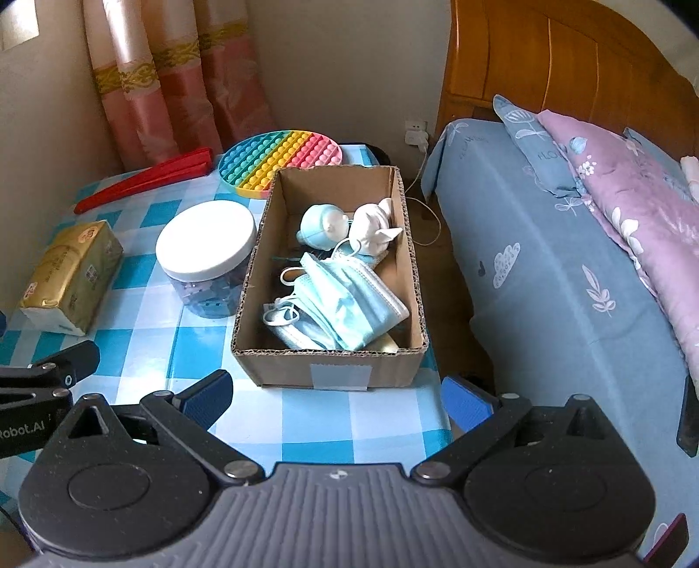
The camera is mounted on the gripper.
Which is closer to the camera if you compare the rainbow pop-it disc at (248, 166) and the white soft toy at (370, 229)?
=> the white soft toy
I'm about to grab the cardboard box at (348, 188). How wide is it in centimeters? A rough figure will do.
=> about 14 centimetres
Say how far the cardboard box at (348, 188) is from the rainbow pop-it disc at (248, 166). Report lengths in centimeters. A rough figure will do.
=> about 19 centimetres
